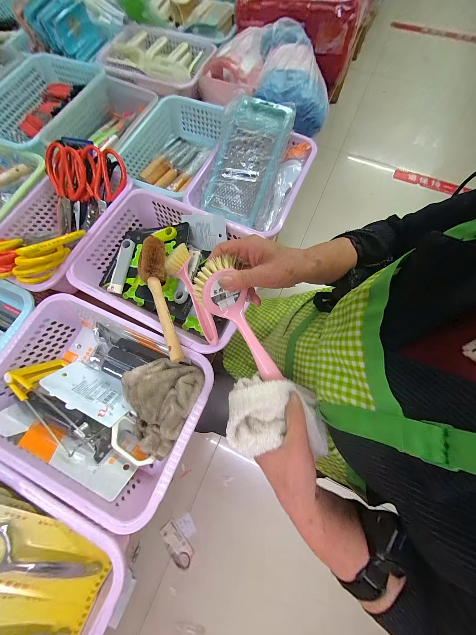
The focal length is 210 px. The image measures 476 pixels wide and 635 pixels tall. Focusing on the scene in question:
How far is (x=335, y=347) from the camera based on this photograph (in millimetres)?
232

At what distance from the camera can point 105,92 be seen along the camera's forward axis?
0.595 meters

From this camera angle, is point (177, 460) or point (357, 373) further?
point (177, 460)

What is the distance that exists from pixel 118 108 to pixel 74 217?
0.404m

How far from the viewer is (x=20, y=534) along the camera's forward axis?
0.282 metres

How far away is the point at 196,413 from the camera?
1.084ft

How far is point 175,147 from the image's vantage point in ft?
2.010

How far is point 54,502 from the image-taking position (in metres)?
0.294

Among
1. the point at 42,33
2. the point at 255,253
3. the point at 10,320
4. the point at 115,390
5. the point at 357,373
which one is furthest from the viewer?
the point at 42,33

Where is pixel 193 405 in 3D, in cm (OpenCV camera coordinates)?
(-6.8, 13.3, 32.4)

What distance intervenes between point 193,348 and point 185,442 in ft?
0.457

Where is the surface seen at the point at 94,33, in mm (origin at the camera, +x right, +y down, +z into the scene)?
(-440, -874, 659)

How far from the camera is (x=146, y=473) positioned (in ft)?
1.199

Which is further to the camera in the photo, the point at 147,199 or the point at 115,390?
the point at 147,199

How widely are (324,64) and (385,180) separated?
0.930 meters

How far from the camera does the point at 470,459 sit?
4.93 inches

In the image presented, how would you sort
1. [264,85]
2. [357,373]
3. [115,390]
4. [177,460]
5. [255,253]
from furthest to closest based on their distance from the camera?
[264,85] → [115,390] → [177,460] → [255,253] → [357,373]

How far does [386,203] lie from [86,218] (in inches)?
65.98

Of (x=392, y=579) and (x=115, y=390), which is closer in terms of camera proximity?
(x=392, y=579)

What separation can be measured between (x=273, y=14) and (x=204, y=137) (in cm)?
36.7

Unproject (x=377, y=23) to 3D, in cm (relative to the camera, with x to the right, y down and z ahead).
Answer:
(65.9, -138.7, 101.0)

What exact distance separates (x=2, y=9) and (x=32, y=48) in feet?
0.873

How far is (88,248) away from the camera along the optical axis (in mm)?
420
